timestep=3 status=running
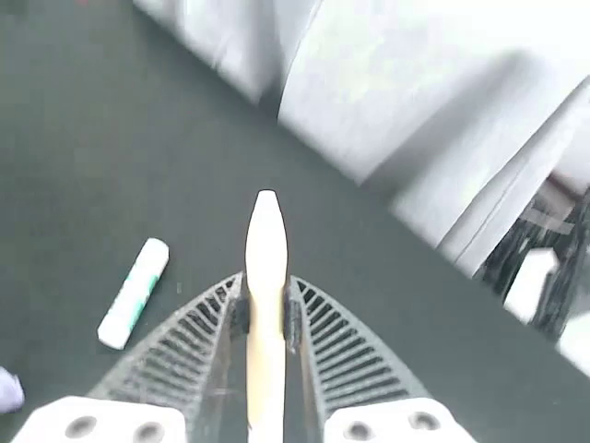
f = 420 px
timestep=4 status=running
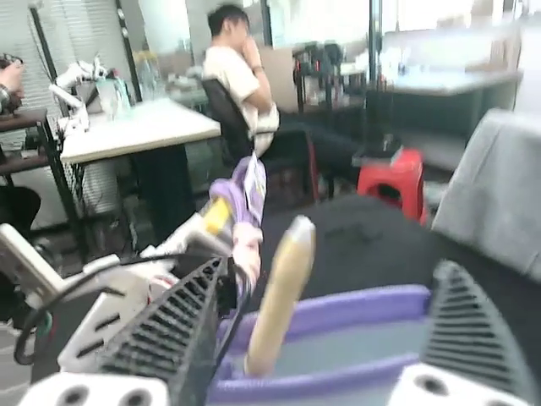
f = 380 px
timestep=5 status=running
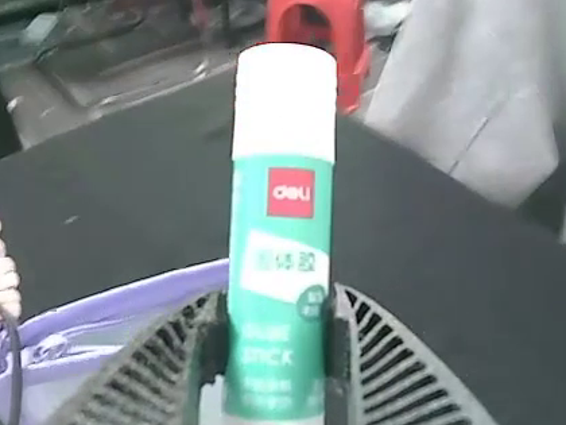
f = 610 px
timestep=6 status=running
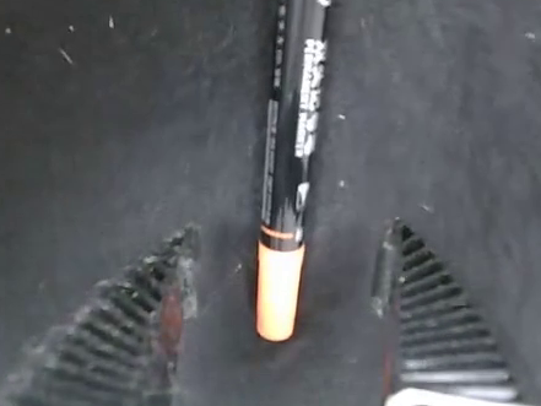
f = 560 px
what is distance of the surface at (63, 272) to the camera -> Roughly 17.0 centimeters from the viewpoint.
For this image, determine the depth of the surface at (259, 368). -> Around 18.4 centimeters.
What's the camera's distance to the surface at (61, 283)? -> The camera is 17.1 centimeters from the surface at (61, 283).
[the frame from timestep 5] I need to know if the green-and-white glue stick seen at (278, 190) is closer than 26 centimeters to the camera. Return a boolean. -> true
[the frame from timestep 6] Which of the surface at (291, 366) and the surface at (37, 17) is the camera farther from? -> Looks like the surface at (291, 366).
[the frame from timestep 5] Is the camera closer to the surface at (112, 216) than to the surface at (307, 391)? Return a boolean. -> false
